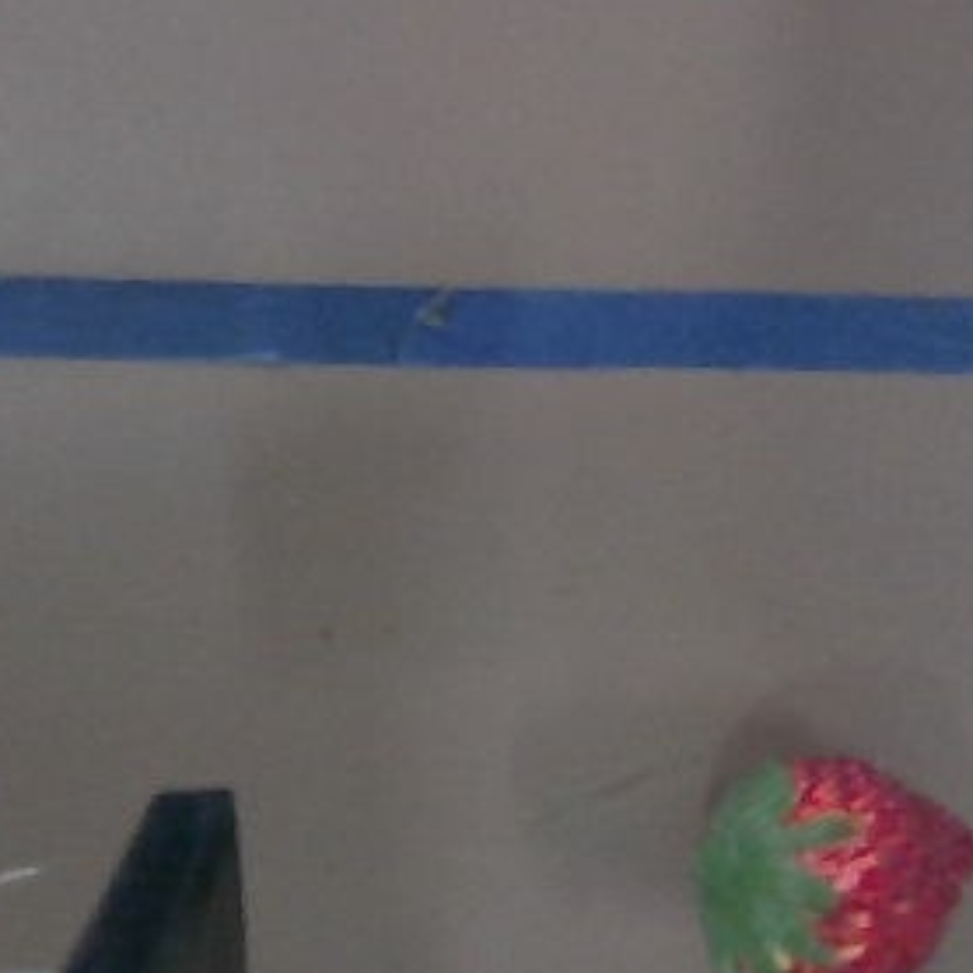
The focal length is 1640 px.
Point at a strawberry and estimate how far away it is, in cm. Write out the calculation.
Position in the image: (838, 869)
Endpoints: (707, 826), (936, 940)
Size in pixels = sqrt((936 - 707)**2 + (940 - 826)**2) = 256 px
Actual size ~ 3.1 cm
Distance from the camera = focal length * actual size / size in pixels = 1640 * 3.1 / 256 = 19.9 cm
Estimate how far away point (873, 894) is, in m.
0.197
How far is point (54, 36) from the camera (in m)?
0.185
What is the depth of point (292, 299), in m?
0.196
